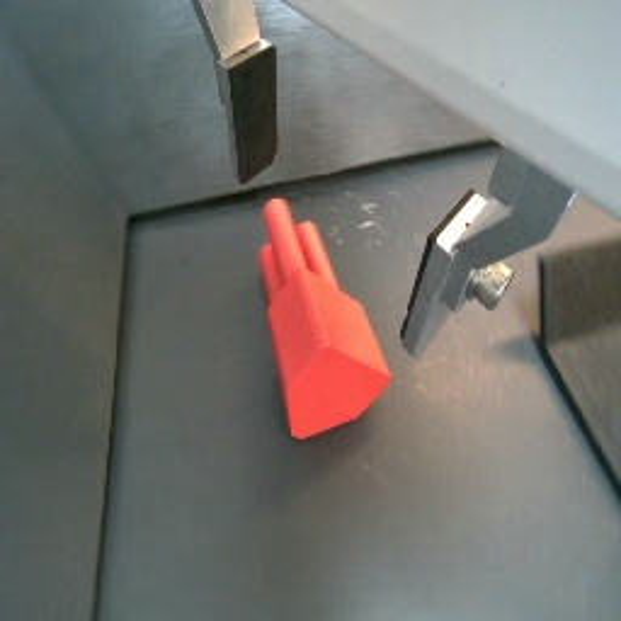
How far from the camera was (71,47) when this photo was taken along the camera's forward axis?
0.882 feet

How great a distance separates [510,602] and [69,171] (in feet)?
1.031

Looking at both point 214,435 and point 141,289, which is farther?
point 141,289

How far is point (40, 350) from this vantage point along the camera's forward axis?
191mm

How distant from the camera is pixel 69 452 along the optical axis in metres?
0.182

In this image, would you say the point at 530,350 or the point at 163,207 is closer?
the point at 530,350

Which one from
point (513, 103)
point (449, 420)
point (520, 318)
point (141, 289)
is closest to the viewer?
point (513, 103)

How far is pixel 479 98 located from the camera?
2.53 inches

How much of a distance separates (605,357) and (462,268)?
0.168 meters

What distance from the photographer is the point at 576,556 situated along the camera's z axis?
0.573 ft

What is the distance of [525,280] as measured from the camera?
25.3cm

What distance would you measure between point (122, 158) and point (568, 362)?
1.024ft

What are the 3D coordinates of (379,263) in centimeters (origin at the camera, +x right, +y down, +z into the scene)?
(5.3, -2.6, 26.4)

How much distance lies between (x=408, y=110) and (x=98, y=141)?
237 mm

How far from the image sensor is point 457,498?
189 mm

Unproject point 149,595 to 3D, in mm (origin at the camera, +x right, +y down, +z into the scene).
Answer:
(-71, 97, 173)

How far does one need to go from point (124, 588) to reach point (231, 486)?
58mm

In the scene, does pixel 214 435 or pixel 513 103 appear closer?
pixel 513 103

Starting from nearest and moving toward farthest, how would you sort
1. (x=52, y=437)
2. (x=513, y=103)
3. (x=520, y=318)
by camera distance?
(x=513, y=103), (x=52, y=437), (x=520, y=318)

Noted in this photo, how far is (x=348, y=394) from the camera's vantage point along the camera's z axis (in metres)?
0.190

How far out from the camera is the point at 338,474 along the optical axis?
19.6 cm

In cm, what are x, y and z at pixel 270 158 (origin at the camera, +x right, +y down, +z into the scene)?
(-1.5, -5.4, 17.6)
